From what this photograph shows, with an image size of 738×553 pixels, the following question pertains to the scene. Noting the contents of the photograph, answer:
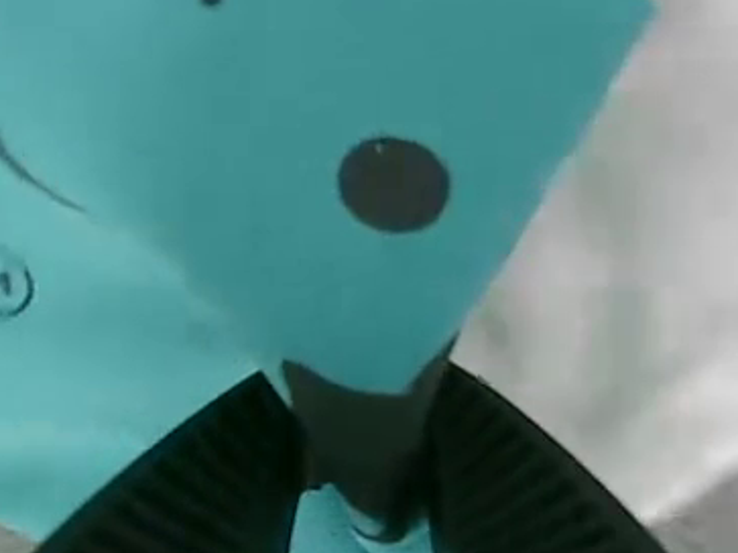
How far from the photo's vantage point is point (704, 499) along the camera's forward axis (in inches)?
8.54

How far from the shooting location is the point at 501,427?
114 millimetres

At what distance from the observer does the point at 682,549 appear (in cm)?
22.6

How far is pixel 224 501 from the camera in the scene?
102 millimetres

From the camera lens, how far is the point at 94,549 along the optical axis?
0.091 m

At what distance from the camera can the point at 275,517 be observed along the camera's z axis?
0.107 m
